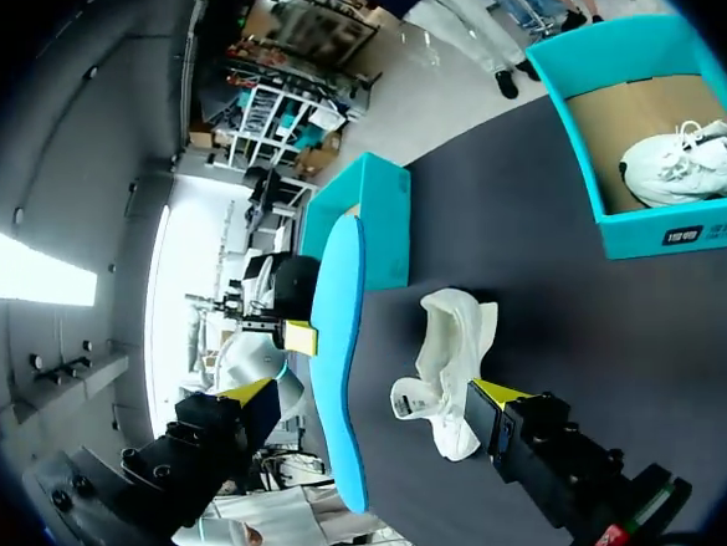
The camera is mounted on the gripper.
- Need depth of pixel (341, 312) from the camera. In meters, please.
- I'd estimate 0.169m.
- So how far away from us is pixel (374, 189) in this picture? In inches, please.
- That's 22.0in.
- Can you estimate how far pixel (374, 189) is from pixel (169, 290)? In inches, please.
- About 184.3in apart.
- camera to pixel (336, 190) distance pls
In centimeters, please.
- The camera is 76.0cm from pixel (336, 190).
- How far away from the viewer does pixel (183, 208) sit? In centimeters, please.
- 391.2cm or so.
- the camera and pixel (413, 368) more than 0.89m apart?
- No.
